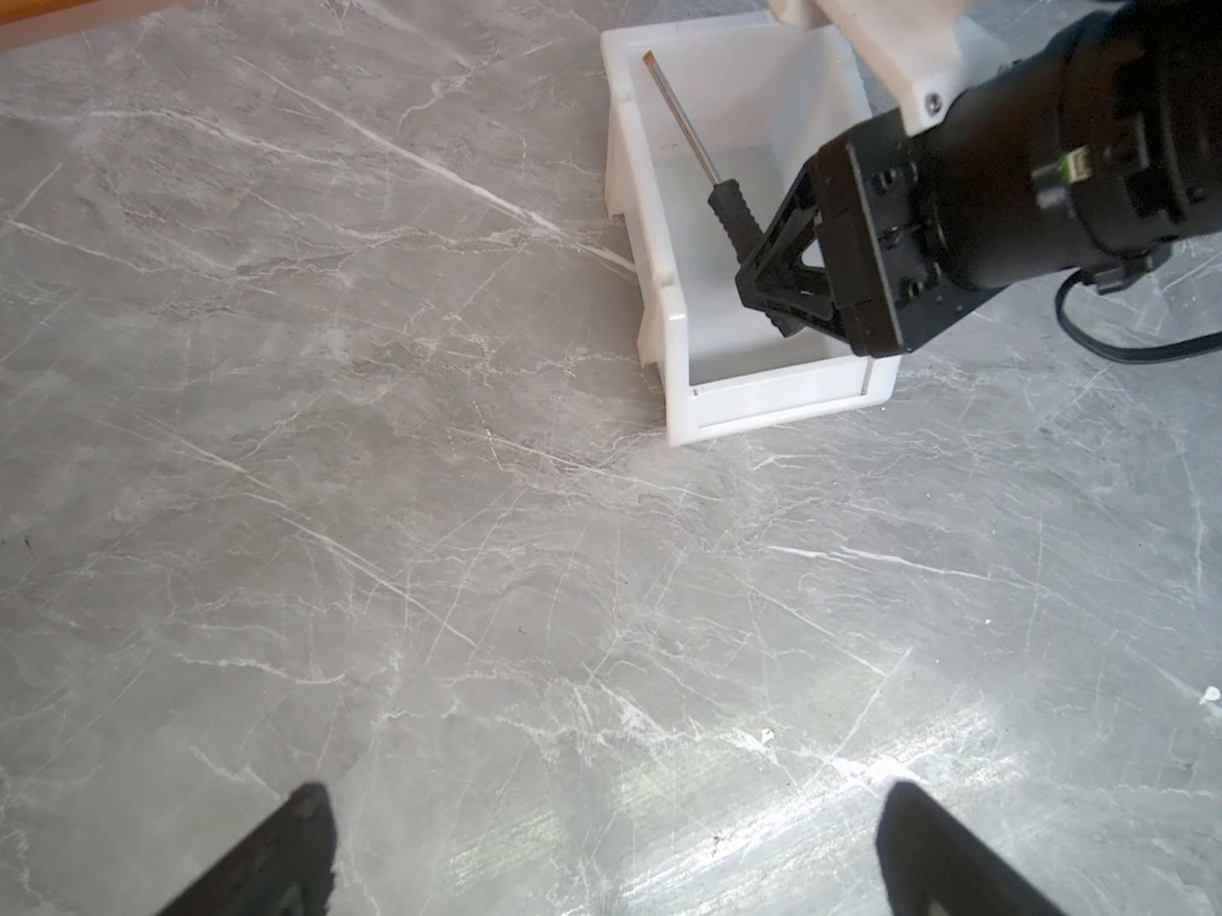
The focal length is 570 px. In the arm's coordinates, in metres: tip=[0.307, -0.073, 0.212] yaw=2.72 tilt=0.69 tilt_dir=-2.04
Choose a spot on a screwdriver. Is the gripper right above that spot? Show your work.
Screwdriver: at (729, 204)
Spot straight below the gripper: (595, 693)
Offset right in the image ≈ 0.063 m
Offset up in the image ≈ 0.212 m
Image right, in the arm's axes = (cos(yaw), sin(yaw)) = (cos(2.72), sin(2.72)) = (-0.912, 0.409)
Image up, in the arm's axes = (-sin(yaw), cos(yaw)) = (-0.409, -0.912)
Move = offset right * image right + offset up * image up = 0.063 * (-0.912, 0.409) + 0.212 * (-0.409, -0.912) = (-0.144, -0.168) m
Goal = tip + move = (0.307, -0.073) + (-0.144, -0.168) = (0.163, -0.241) m
Length of the move = sqrt((-0.144)^2 + (-0.168)^2) = 0.221 m
Lined up (within 0.02 m)? 0.221 >= 0.02, so no
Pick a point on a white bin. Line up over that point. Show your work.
White bin: at (762, 78)
Spot straight below the gripper: (595, 693)
Offset right in the image ≈ 0.089 m
Offset up in the image ≈ 0.297 m
Image right, in the arm's axes = (cos(yaw), sin(yaw)) = (cos(2.72), sin(2.72)) = (-0.912, 0.409)
Image up, in the arm's axes = (-sin(yaw), cos(yaw)) = (-0.409, -0.912)
Move = offset right * image right + offset up * image up = 0.089 * (-0.912, 0.409) + 0.297 * (-0.409, -0.912) = (-0.203, -0.234) m
Goal = tip + move = (0.307, -0.073) + (-0.203, -0.234) = (0.104, -0.307) m
Length of the move = sqrt((-0.203)^2 + (-0.234)^2) = 0.310 m
Lined up to begin with (within 0.02 m)? 0.310 >= 0.02, so no
